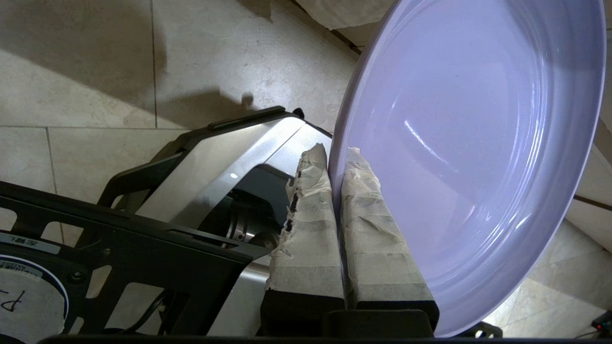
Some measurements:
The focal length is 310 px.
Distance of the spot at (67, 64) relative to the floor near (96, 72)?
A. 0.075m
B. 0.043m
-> B
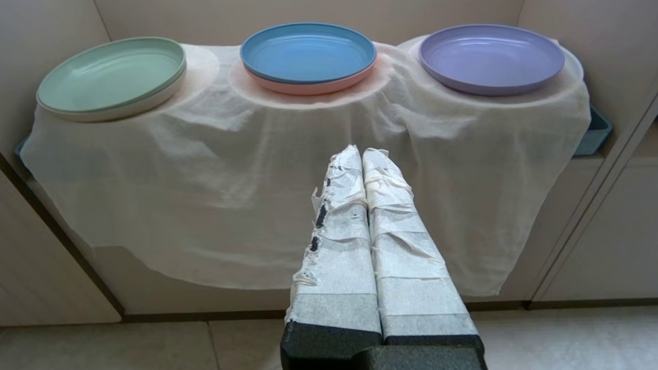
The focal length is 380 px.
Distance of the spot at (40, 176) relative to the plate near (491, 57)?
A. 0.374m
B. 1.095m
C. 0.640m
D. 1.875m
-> C
